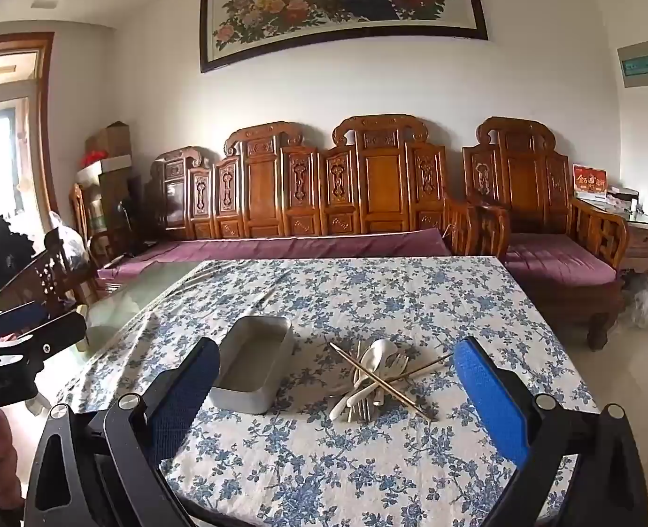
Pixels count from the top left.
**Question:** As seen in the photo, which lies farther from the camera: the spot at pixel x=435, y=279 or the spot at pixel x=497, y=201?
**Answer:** spot at pixel x=497, y=201

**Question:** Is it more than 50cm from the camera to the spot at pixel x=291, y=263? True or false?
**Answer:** True.

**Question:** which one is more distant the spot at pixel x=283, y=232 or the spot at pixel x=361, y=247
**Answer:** spot at pixel x=283, y=232

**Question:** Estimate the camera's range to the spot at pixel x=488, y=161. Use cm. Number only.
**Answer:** 133

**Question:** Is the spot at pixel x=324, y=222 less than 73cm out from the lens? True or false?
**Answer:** False.

